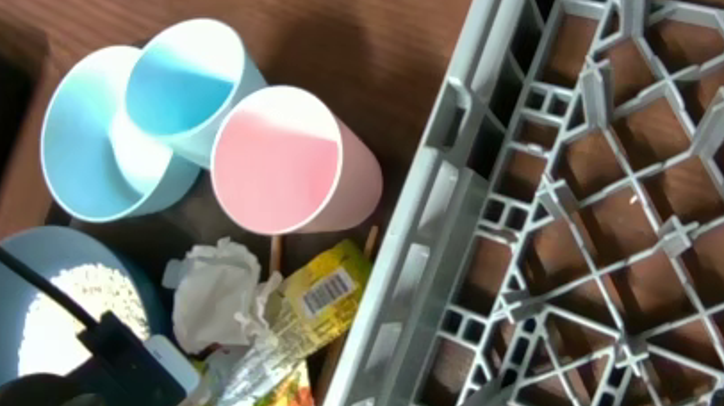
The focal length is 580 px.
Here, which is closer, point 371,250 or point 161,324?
point 371,250

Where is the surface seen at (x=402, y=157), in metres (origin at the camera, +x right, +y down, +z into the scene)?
(0.026, -0.028, 0.361)

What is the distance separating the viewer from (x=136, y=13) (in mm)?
474

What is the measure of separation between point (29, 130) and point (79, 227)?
0.106 m

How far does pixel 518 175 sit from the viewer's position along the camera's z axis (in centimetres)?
32.5

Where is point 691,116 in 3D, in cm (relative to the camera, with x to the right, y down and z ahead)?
(17.4, -4.6, 29.3)

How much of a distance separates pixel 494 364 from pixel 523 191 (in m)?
0.099

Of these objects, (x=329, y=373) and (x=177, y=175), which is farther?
(x=177, y=175)

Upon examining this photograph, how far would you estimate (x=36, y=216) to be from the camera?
488 mm

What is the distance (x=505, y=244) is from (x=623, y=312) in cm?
7.2

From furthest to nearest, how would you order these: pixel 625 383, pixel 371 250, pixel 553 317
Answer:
pixel 371 250 → pixel 553 317 → pixel 625 383

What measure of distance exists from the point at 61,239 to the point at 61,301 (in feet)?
0.399

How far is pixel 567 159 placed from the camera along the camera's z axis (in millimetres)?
316

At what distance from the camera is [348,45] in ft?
1.277

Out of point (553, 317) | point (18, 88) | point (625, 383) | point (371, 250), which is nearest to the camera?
point (625, 383)

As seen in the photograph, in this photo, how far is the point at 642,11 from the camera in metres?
0.275

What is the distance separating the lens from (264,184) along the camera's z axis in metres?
0.327

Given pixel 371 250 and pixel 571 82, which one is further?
pixel 371 250

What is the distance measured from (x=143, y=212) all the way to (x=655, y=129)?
32.6 centimetres

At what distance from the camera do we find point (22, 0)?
1.752 feet

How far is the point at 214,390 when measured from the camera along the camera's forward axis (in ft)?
1.098

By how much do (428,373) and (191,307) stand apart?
15.3cm

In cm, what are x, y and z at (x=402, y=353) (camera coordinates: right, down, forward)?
(2.1, 7.6, 28.9)
